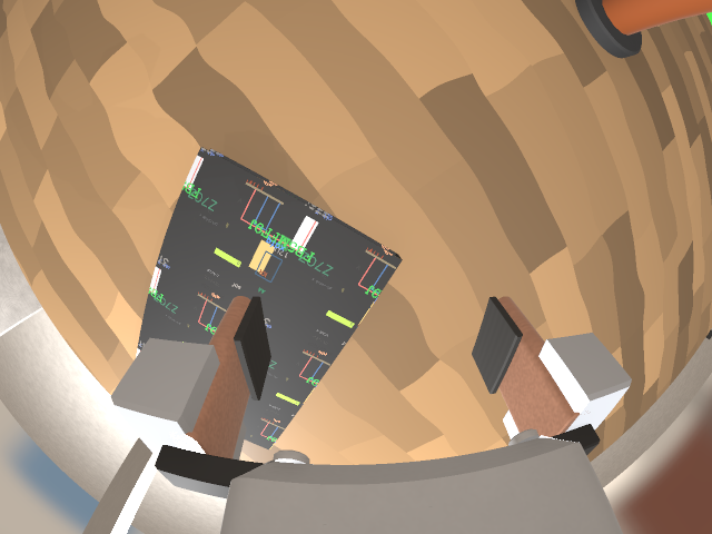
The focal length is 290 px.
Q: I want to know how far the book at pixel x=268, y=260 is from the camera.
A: 19.2 cm.
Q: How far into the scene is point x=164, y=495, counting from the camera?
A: 155.5 cm.
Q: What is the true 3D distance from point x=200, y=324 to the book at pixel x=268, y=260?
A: 8.0 cm.
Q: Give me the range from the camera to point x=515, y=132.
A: 18.6 cm.
